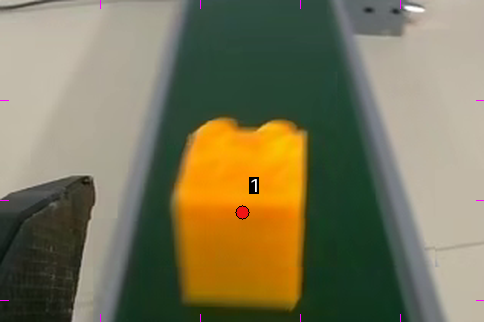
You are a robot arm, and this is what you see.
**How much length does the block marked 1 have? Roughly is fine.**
5cm

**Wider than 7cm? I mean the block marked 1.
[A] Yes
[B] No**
[B]

